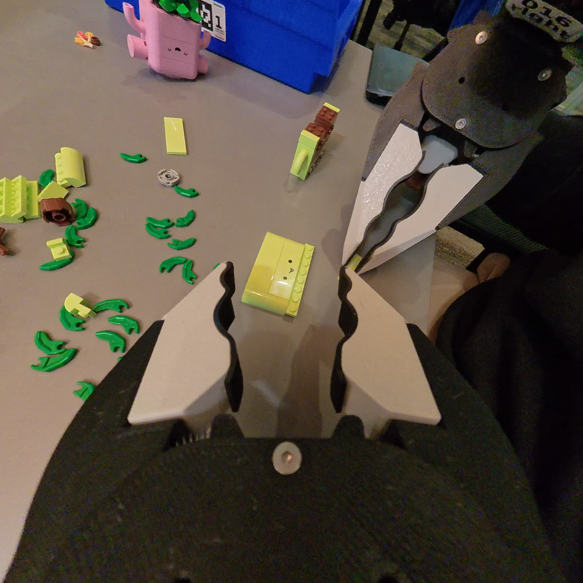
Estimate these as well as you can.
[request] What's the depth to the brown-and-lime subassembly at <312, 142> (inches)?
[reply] 8.3 in
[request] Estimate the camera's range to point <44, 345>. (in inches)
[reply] 5.3 in
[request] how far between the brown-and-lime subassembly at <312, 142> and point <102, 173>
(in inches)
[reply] 6.8 in
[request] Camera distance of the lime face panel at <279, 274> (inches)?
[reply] 7.1 in
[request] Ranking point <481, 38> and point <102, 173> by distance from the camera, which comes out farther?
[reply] point <102, 173>
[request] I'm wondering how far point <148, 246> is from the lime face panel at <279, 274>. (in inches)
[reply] 3.8 in
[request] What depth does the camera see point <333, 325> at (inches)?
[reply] 7.2 in
